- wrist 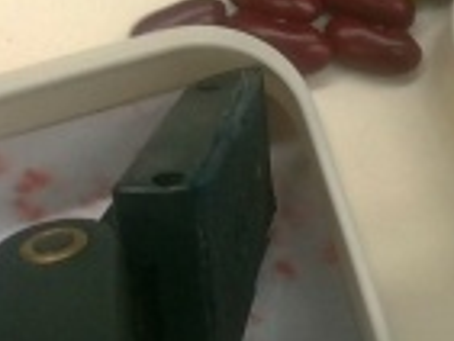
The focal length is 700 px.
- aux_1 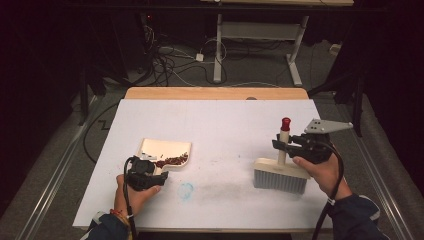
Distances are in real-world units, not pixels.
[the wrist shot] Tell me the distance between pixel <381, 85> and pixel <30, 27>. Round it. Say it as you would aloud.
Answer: Six centimetres.
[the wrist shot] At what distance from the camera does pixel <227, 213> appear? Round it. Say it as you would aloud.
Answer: Eight centimetres.
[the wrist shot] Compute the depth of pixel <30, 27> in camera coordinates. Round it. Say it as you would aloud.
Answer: Thirteen centimetres.
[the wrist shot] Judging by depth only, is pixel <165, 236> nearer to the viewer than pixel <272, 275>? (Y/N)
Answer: Y.
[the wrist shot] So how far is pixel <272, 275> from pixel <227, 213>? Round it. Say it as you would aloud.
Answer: Three centimetres.
